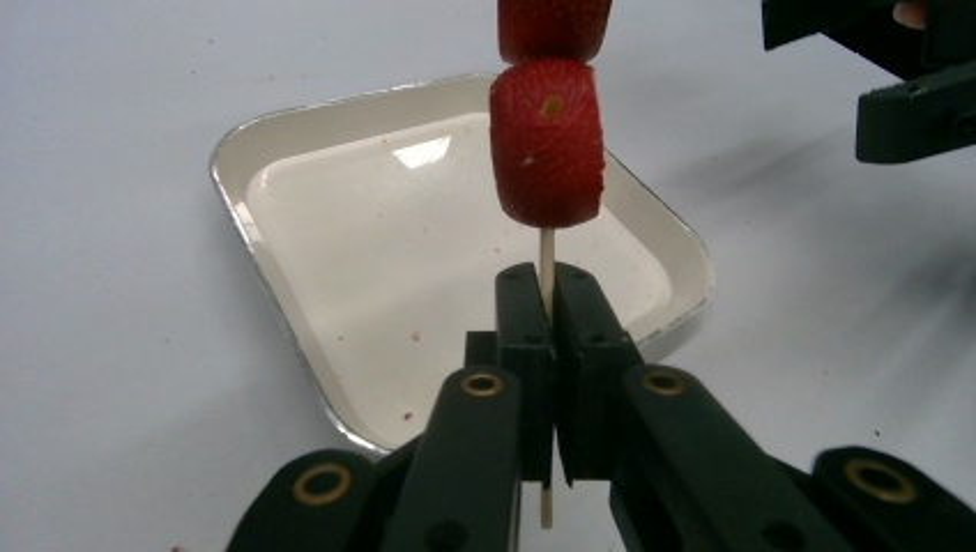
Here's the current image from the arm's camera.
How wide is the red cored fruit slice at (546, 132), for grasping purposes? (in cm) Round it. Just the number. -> 2
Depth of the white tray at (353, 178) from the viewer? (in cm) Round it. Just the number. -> 20
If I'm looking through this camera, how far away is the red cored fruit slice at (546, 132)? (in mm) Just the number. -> 77
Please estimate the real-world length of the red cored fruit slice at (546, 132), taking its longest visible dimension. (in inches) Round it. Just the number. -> 1
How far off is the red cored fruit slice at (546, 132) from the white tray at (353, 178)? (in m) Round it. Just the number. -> 0.14
